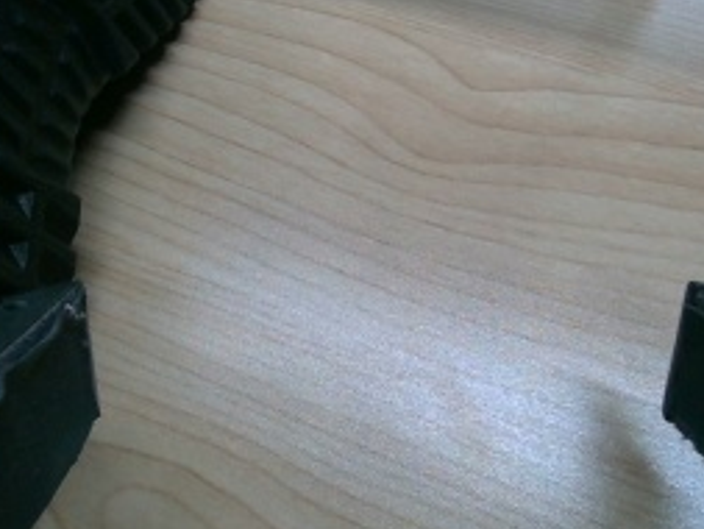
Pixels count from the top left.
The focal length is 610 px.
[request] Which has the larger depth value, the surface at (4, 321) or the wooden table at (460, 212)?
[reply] the wooden table at (460, 212)
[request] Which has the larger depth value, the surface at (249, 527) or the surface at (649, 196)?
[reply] the surface at (649, 196)
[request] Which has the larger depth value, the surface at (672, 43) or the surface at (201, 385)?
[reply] the surface at (672, 43)
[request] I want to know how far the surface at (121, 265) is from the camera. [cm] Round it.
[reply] 13 centimeters
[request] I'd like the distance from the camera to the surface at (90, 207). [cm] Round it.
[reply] 14 centimeters
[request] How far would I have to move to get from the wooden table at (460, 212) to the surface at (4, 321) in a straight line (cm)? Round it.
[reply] 9 centimeters
